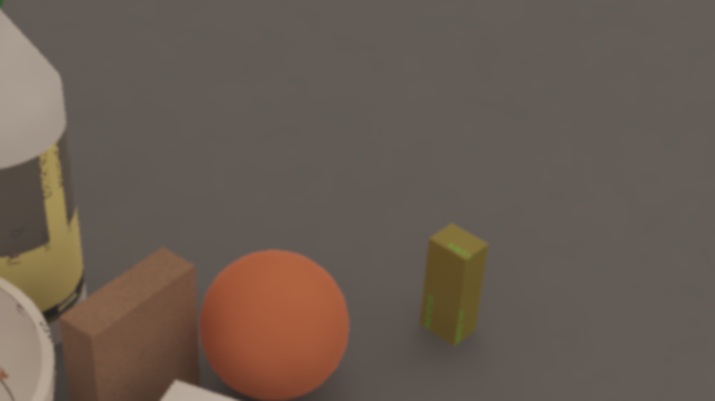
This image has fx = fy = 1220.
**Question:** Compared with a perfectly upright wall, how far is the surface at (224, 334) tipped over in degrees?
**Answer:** 25 deg

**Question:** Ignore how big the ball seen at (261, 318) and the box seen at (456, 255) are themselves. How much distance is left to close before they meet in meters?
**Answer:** 0.047 m

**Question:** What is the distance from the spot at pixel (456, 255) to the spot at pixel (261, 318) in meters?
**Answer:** 0.100 m

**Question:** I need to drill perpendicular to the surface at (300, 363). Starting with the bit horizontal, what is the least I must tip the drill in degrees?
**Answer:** 11 deg

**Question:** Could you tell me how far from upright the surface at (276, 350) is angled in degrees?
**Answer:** 25 deg

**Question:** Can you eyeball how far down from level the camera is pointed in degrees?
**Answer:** 37 deg

